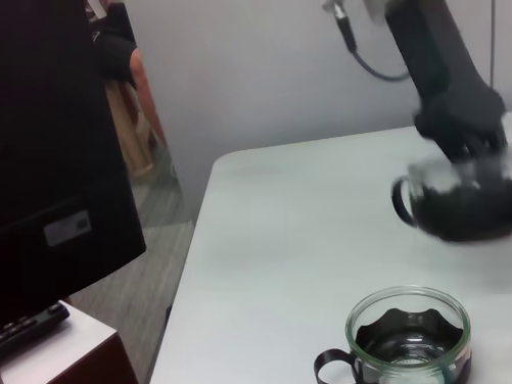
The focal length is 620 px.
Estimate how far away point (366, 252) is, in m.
0.527
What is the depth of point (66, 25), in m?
0.582
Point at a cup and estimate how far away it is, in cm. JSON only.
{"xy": [408, 332], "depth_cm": 41.2}
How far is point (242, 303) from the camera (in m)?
0.496
